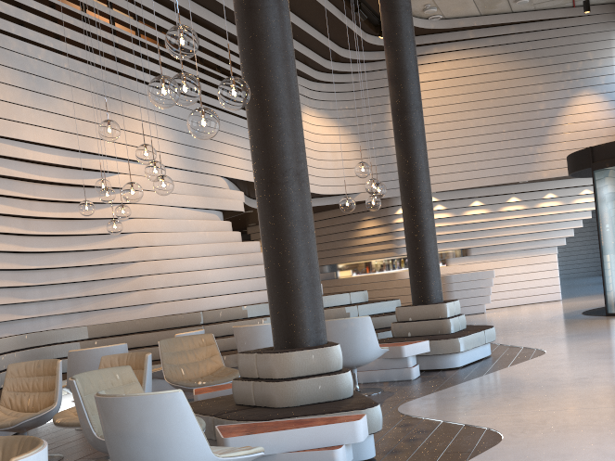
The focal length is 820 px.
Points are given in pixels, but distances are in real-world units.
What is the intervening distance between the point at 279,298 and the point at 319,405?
0.79 m

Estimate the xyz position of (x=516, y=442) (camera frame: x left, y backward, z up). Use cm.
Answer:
(-130, -495, -132)

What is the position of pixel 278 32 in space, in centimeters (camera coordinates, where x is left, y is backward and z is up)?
(19, -559, 131)

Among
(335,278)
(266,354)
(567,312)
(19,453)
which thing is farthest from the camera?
(335,278)

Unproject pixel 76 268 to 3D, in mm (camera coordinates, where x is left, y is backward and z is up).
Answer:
(2747, -9848, -462)

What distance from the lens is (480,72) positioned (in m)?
17.5

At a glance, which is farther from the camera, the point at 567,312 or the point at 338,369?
the point at 567,312

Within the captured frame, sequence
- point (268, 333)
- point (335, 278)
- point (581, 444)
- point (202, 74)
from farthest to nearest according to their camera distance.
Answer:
point (335, 278) > point (202, 74) > point (268, 333) > point (581, 444)

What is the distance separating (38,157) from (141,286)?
2.23 meters

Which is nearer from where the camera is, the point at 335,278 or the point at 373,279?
the point at 373,279

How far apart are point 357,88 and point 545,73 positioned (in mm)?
3958

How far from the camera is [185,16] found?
41.1 ft

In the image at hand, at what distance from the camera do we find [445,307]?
30.7ft

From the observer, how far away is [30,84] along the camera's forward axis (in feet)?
28.7

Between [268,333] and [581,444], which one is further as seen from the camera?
[268,333]

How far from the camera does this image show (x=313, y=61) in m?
16.5

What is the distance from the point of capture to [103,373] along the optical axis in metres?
5.00

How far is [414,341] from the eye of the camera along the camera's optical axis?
342 inches

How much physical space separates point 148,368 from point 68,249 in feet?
13.5

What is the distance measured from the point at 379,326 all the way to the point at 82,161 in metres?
4.37

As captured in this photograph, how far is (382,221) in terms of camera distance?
60.0 feet

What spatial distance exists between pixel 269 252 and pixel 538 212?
14.0 m

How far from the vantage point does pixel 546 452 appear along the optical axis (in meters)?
4.62
